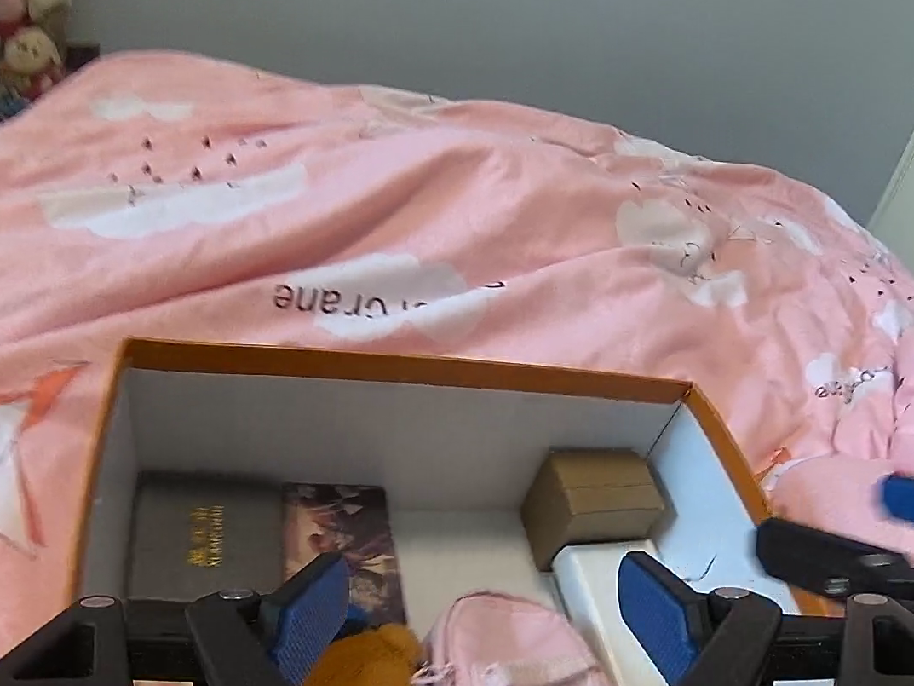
1. Picture this frame reflected across its horizontal center line. On which side of the pink pouch, left or right, does the black book land?
left
2. For an observer opposite the camera and looking at it, does the black book appear to the right of the orange plush toy?
yes
3. After mirroring the image left-to-right, is the tan cardboard box at (x=595, y=500) on the left or right side?
left
4. If the orange plush toy were in the middle of the frame, which direction, left or right, would the camera turn to put the pink pouch there instead?
right
